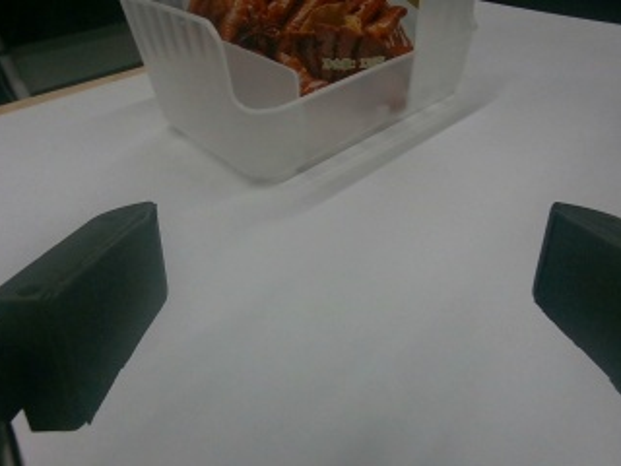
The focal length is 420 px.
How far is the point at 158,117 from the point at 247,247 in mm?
186

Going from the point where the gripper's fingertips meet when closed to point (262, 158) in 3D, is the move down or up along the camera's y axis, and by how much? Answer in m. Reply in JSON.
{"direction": "up", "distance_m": 0.039}

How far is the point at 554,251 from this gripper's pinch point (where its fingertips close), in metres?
0.049

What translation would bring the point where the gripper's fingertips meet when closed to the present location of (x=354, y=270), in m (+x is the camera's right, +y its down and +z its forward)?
(0.013, 0.023, 0.095)

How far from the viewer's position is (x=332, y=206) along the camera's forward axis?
9.51 inches

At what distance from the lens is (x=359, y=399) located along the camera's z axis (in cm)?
15.2

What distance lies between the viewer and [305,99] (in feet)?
0.755

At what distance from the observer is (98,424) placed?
0.148 metres

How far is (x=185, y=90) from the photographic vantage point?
0.266 metres

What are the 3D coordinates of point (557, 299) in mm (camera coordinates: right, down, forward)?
(48, 13, 80)

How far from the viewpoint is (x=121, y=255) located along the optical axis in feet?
0.248

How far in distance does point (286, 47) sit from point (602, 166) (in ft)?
0.731

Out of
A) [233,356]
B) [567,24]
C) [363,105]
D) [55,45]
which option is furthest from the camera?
[55,45]

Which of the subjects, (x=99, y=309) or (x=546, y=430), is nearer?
(x=99, y=309)

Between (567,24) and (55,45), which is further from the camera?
(55,45)

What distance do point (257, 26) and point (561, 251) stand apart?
0.258m

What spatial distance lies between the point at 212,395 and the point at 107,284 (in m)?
0.098

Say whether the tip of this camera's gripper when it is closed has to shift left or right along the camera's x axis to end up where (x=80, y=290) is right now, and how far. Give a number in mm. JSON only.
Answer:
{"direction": "left", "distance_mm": 43}

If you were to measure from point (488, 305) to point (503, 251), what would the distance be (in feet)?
0.130

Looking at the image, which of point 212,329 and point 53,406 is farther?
point 212,329

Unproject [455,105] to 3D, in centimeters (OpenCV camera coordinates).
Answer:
(11.8, -10.3, 33.8)

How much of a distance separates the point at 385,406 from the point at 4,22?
177.3 cm

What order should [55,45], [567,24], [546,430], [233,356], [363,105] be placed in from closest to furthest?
[546,430] → [233,356] → [363,105] → [567,24] → [55,45]

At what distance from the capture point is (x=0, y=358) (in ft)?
0.201

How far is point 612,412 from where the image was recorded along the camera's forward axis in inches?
5.68

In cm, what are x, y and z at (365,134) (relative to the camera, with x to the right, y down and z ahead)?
(3.9, -6.8, 29.2)

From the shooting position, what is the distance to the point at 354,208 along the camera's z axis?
0.787ft
